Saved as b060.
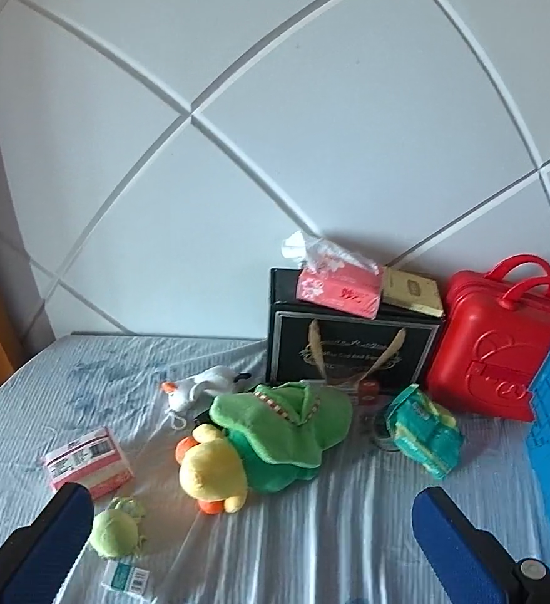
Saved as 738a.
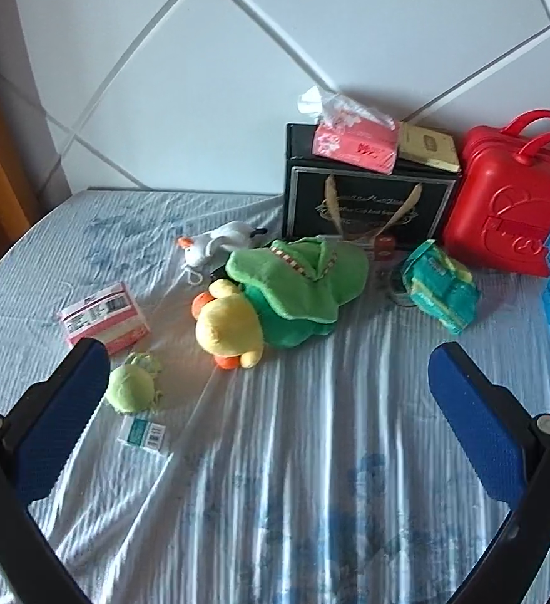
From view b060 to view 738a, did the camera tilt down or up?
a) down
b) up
a)
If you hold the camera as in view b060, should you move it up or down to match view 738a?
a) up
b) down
b)
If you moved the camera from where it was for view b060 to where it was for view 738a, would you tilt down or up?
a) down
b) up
a)
